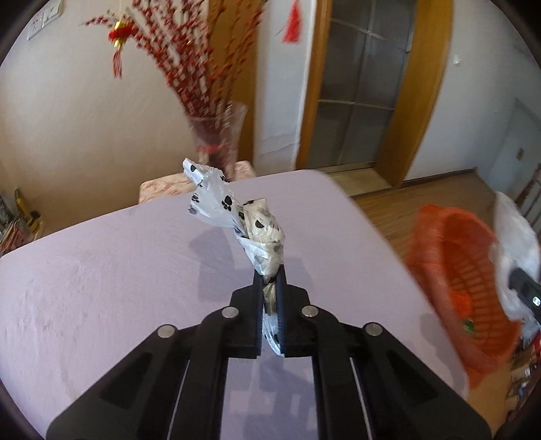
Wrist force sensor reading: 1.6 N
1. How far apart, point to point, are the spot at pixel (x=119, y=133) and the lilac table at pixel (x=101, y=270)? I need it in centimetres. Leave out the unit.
62.3
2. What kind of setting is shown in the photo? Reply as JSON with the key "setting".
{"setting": "indoor room"}
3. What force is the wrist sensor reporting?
The wrist sensor is reporting a force of 1.6 N.
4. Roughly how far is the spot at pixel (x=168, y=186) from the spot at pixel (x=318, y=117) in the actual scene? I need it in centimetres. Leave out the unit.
96.1
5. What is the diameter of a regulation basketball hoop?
A regulation basketball hoop is 18 inches (about 46 cm) in diameter.
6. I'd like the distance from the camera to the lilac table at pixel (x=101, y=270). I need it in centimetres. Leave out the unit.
16.5
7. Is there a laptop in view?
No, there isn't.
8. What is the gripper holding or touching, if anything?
The gripper is holding a crumpled, whitish piece of what looks like tissue or thin plastic.
